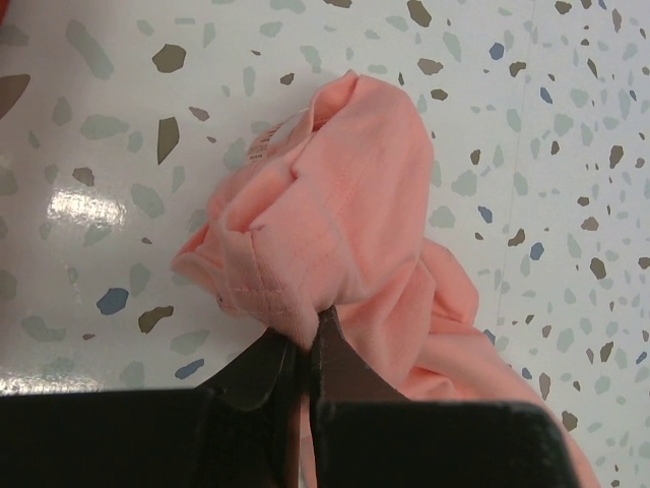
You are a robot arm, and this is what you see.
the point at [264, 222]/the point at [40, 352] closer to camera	The point at [264, 222]
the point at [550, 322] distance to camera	309 millimetres
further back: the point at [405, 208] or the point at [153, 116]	The point at [153, 116]
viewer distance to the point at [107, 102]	205 millimetres
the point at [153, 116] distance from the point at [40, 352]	132 millimetres
